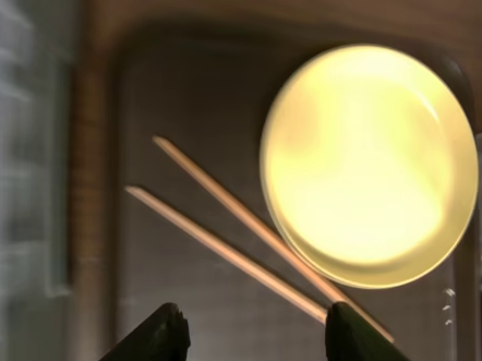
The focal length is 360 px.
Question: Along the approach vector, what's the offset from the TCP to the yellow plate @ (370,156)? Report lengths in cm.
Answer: About 20.0 centimeters.

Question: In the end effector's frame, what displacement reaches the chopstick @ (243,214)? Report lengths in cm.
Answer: Shift 0.4 centimeters to the left, 5.4 centimeters down and 15.7 centimeters forward.

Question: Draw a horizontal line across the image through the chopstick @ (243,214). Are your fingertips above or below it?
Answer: The fingertips appear below the chopstick @ (243,214) in the image.

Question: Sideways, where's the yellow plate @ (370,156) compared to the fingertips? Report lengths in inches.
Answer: That's 3.8 inches to the right.

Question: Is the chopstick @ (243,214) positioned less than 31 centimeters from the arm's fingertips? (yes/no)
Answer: yes

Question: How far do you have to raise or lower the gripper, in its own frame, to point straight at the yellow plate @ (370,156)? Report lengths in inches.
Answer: Move the gripper 0.9 inches down.

